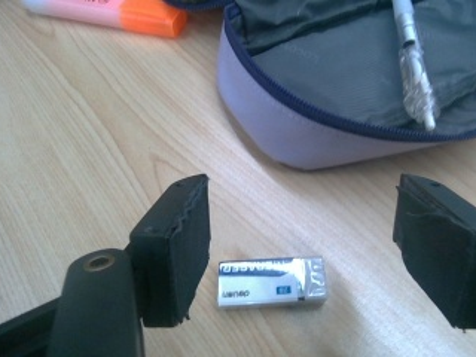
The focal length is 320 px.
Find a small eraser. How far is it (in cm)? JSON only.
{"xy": [269, 281], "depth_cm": 12.7}
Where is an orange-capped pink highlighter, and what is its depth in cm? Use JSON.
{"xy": [145, 17], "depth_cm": 21.9}
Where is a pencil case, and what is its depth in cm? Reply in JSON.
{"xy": [311, 81], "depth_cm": 19.0}
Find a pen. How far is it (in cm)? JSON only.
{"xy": [420, 106], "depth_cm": 16.1}
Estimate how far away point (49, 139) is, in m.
0.18
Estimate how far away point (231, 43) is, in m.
0.17
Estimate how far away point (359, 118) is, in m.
0.17
